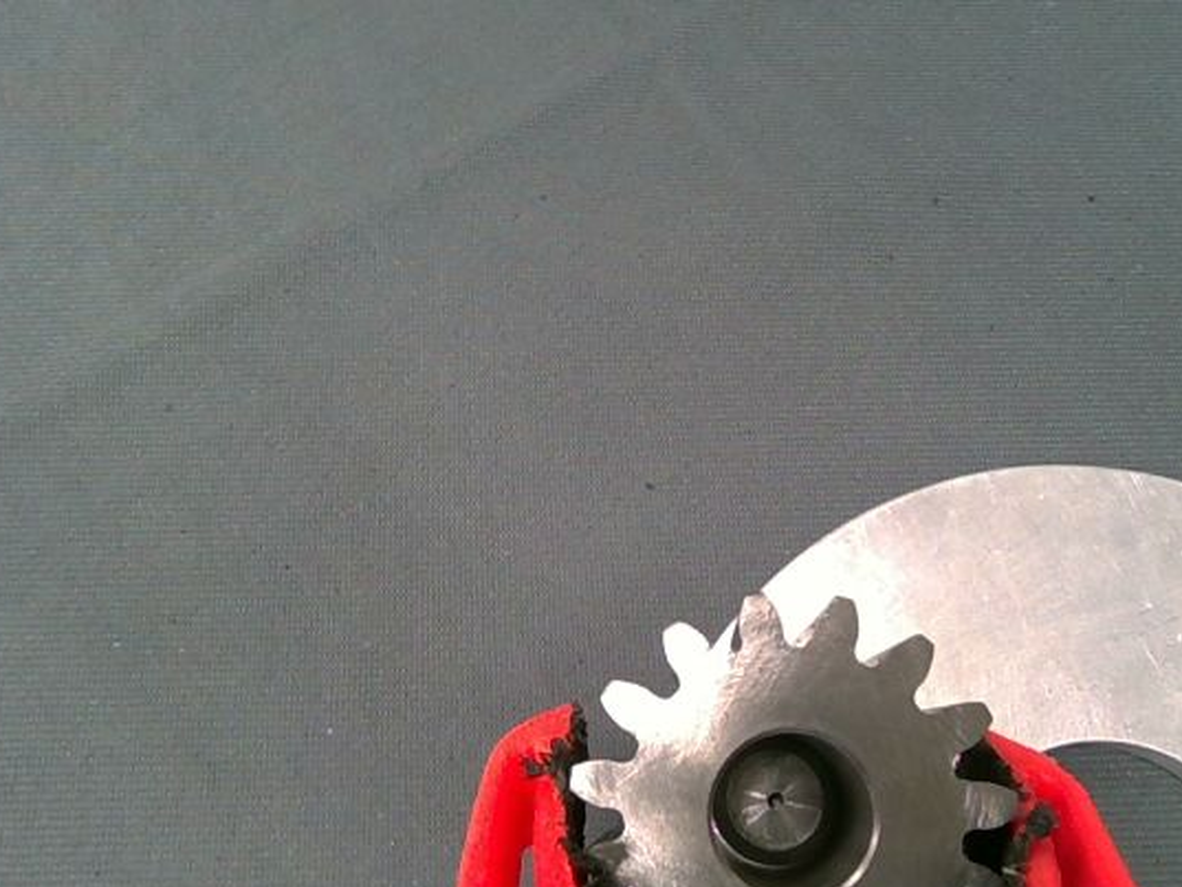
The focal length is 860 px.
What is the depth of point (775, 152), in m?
0.154
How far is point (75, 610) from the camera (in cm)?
12.9
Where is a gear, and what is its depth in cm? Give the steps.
Position in the image: (793, 802)
Endpoints: (603, 866), (990, 784)
Size in pixels = sqrt((990 - 603)**2 + (866 - 784)**2) = 396 px
Actual size ~ 3.5 cm
Distance = focal length * actual size / size in pixels = 860 * 3.5 / 396 = 7.6 cm
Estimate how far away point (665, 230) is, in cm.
14.9
